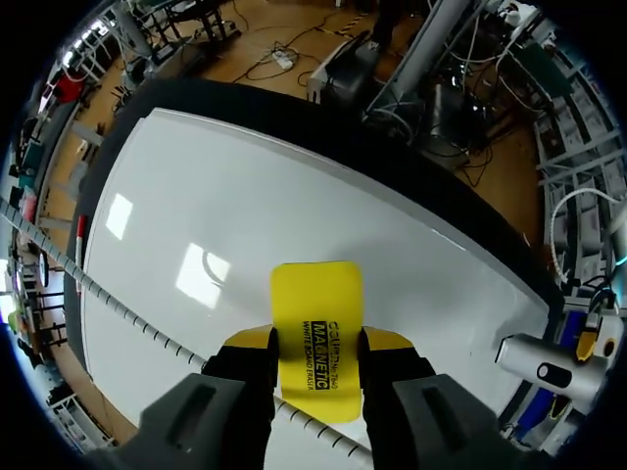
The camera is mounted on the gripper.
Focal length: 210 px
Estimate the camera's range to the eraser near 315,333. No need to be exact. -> Estimated at 0.10 meters.
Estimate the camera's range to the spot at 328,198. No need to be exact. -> Estimated at 0.20 meters.
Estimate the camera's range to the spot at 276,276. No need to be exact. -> Estimated at 0.11 meters.
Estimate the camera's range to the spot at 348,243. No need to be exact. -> Estimated at 0.20 meters.
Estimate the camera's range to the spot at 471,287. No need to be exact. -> Estimated at 0.20 meters.
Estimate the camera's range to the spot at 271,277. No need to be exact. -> Estimated at 0.11 meters.
